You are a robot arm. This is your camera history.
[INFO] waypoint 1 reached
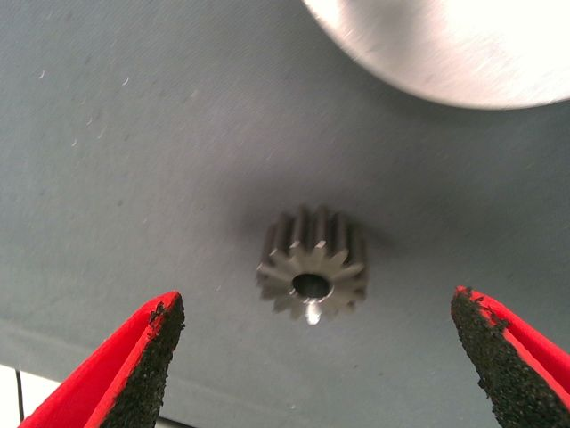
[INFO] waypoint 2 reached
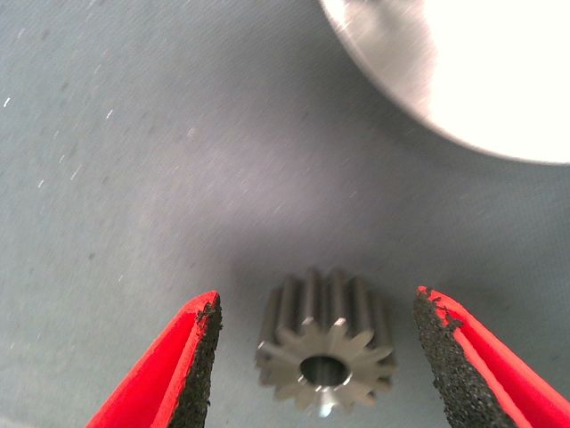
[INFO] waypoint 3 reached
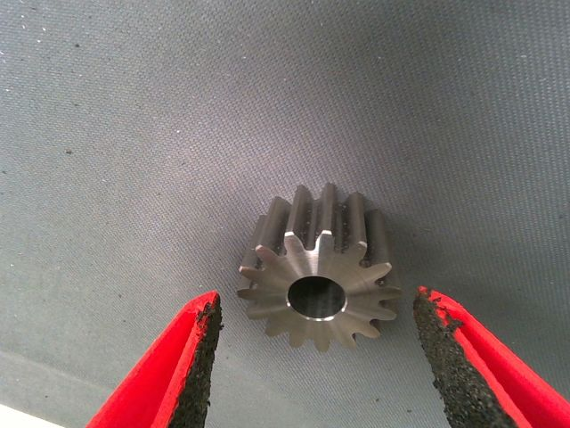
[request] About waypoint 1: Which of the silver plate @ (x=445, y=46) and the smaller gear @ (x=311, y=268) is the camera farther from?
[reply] the smaller gear
